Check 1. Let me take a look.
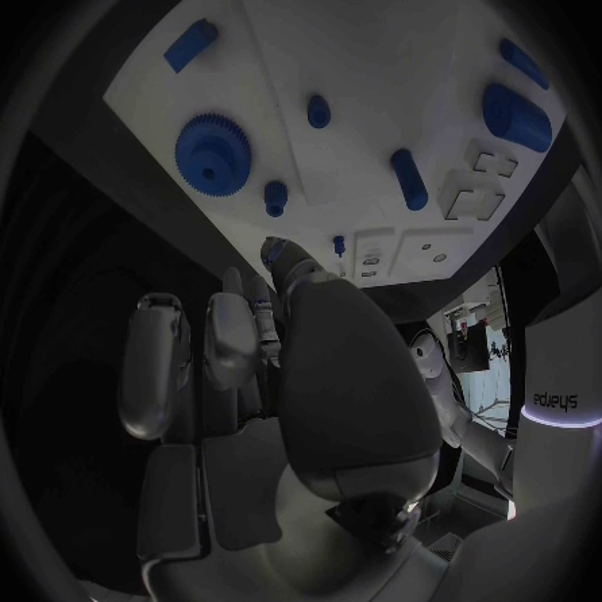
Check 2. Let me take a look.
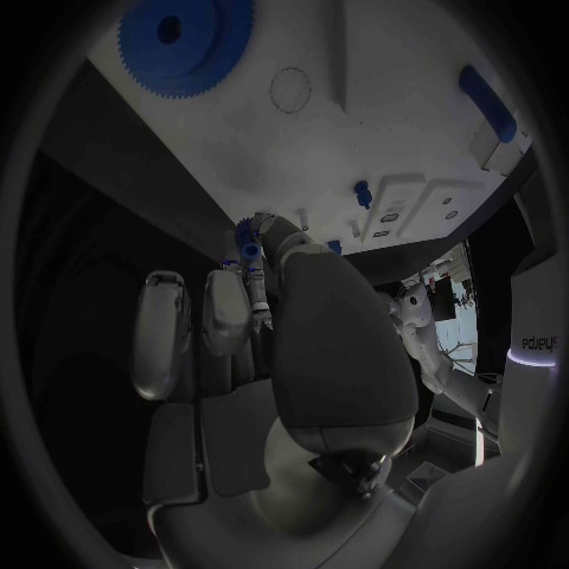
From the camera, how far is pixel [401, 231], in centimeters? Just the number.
20.3
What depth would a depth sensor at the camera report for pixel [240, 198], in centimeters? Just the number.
13.8
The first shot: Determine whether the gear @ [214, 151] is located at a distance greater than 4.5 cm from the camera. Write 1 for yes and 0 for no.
1
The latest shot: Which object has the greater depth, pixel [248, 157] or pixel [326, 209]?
pixel [326, 209]
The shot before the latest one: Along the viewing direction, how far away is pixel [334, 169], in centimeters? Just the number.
12.8
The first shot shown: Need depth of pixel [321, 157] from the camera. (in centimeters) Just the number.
12.0
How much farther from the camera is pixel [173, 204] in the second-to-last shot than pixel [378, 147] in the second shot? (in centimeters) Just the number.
6.5
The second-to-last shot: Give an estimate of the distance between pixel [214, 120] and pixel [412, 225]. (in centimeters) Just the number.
22.9
